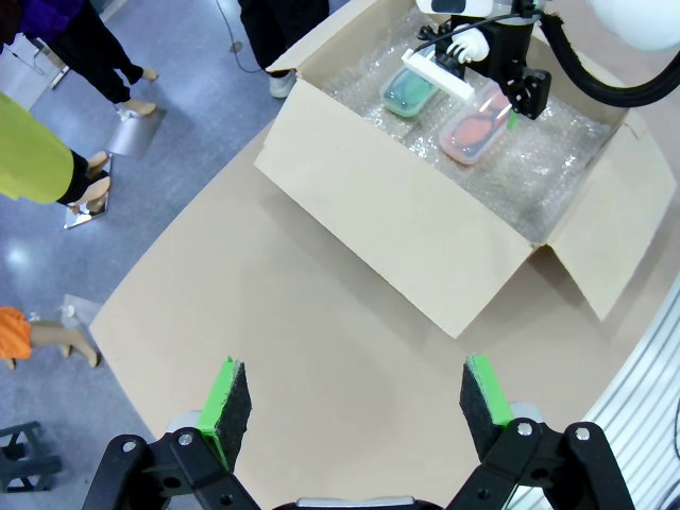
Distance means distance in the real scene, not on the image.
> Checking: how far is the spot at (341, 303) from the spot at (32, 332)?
60.9 in.
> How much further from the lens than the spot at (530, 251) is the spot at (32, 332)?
35.5 in.
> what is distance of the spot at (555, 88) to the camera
17.8 in.
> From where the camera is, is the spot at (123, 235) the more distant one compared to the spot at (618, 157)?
Yep.
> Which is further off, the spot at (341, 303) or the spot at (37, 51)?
The spot at (37, 51).
